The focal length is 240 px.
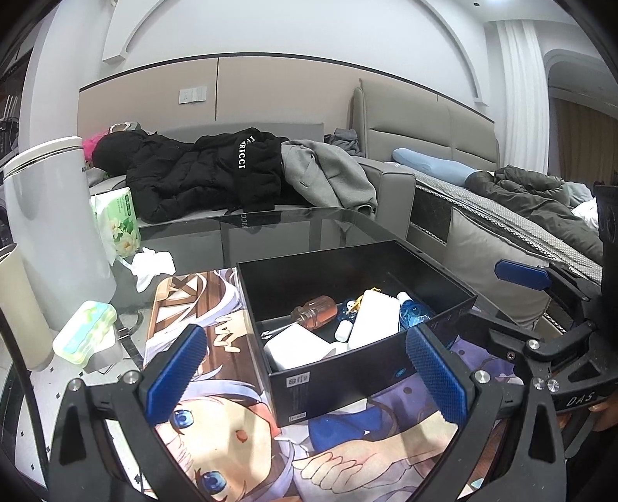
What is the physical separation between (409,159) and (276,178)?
88.6cm

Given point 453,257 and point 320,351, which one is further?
point 453,257

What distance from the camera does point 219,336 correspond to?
0.21 meters

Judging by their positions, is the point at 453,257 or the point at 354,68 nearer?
the point at 453,257

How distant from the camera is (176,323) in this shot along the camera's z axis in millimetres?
220

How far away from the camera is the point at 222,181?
2.531ft

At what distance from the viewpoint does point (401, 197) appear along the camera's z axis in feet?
3.02

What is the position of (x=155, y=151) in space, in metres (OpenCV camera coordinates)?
(-0.670, -0.440, 0.821)

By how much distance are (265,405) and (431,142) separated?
192.0 centimetres

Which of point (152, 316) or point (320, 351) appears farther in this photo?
point (152, 316)

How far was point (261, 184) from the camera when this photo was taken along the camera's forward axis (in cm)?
77.1

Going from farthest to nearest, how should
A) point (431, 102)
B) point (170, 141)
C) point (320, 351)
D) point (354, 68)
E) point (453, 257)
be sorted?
1. point (431, 102)
2. point (354, 68)
3. point (170, 141)
4. point (453, 257)
5. point (320, 351)

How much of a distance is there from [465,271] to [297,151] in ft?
2.41

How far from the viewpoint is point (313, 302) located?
0.23 metres

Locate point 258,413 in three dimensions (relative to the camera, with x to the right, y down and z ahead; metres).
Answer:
(-0.037, 0.121, 0.145)

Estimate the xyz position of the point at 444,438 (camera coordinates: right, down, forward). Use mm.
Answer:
(103, 141, 116)

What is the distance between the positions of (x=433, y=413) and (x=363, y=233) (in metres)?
0.37

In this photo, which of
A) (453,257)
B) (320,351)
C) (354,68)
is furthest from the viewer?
(354,68)

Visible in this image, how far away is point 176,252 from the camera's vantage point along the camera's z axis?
0.37m

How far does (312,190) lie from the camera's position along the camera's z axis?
2.800ft

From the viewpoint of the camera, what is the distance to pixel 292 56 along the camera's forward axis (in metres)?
1.13

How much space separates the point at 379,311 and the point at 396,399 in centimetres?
8.4

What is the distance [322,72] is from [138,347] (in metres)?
1.65
